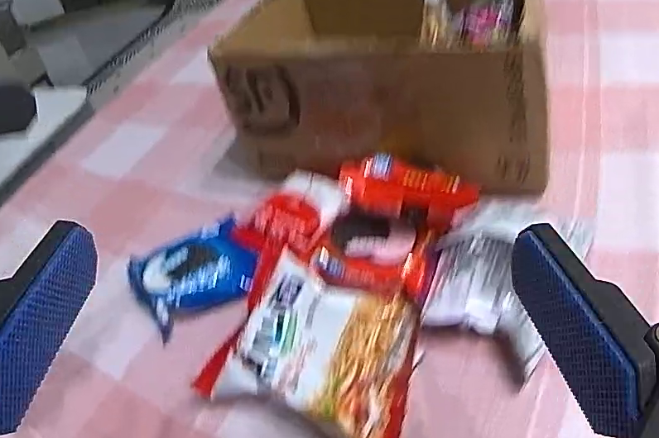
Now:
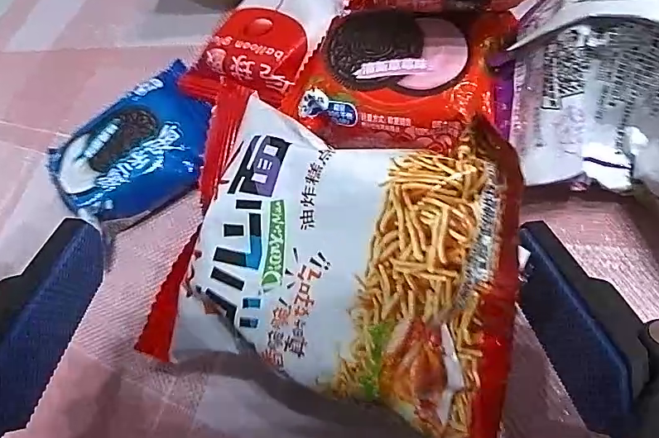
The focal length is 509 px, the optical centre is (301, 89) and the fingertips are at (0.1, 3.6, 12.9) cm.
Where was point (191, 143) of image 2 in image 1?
[239, 272]
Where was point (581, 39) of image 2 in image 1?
[475, 242]
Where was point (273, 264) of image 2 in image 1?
[287, 343]
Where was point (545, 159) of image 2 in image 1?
[442, 308]
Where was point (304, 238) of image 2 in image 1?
[305, 332]
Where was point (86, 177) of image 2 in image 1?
[164, 283]
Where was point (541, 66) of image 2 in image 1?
[452, 255]
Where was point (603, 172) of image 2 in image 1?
[480, 319]
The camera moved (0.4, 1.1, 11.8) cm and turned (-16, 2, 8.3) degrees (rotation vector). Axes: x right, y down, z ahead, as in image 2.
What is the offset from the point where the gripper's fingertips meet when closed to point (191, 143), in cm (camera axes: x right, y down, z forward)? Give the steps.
Match in image 1: (239, 272)
Lens distortion: small
Without the rotation = (239, 272) rotated by (16, -2, -8.3) degrees = (241, 131)
Disparity in x = 241 - 191 = 50 px
Pixels from centre = 241 - 301 = -60 px
Depth = (focal length * move right - pixels from centre * move ahead) / disparity = (509 * 0.4 - (-60) * 11.8) / 50 = (203.6 - (-708)) / 50 = 911.6 / 50 = 18.2 cm
Right of the camera = (x - centre x) * depth / focal length = (191 - 301) * 18.2 / 509 = -3.9 cm
Down from the camera = (y - centre y) * depth / focal length = (143 - 89) * 18.2 / 509 = 1.9 cm
From the fingertips = (right, down, depth) - fingertips = (-3.9, 1.9, 18.2) - (0.1, 3.6, 12.9) = (-4.0, -1.7, 5.3) cm
Is that point where the fingertips would close? no
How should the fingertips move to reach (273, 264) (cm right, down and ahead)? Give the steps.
Match in image 1: (287, 343)
Lens distortion: too large to triangulate
Depth by eye ≈ 11.8 cm
Right of the camera ≈ -0.7 cm
Down from the camera ≈ 4.2 cm
From the fingertips = (right, down, depth) - fingertips = (-0.7, 4.2, 11.8) - (0.1, 3.6, 12.9) = (-0.8, 0.6, -1.1) cm
Is that point where the fingertips would close? yes
